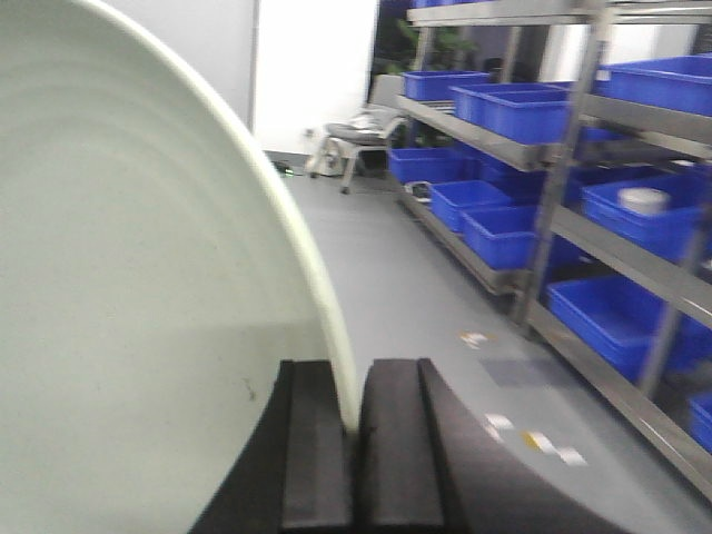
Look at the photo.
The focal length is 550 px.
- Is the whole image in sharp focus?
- No, the background is noticeably blurry.
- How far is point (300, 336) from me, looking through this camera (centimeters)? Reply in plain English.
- About 12.3 centimeters.
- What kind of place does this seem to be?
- It looks like an indoor storage area with a grey floor and metal shelving.
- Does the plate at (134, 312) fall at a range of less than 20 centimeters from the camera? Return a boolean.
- true
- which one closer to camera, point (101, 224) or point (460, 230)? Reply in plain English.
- That would be point (101, 224).
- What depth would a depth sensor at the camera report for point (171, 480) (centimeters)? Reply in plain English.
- 14.5 centimeters or so.
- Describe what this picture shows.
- A dark gripper holds a large, pale, rounded object resembling a plate close to the camera, with metal shelves of blue bins standing along the right side of a grey floor.
